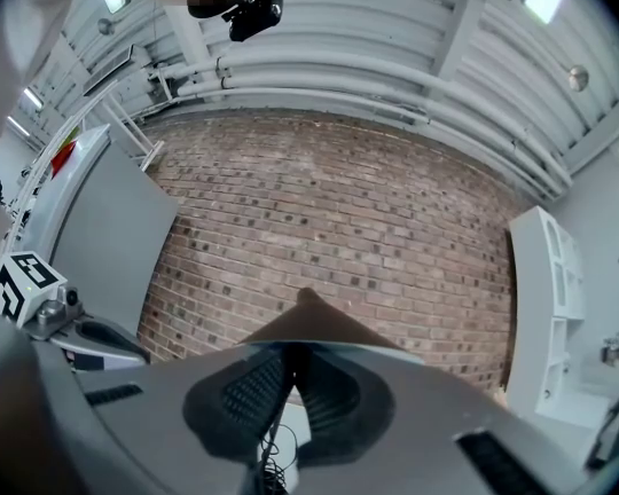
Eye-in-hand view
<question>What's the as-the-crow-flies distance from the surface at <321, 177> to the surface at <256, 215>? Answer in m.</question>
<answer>around 0.427 meters</answer>
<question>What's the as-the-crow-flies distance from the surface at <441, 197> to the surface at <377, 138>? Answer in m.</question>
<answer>around 0.594 meters</answer>
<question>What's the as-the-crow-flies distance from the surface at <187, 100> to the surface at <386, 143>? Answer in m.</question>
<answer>around 1.836 meters</answer>
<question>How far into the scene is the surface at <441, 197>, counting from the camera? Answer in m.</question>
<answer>around 0.945 meters</answer>
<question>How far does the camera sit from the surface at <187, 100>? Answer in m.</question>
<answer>around 1.132 meters</answer>
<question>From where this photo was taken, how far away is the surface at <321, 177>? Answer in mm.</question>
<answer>around 945 millimeters</answer>
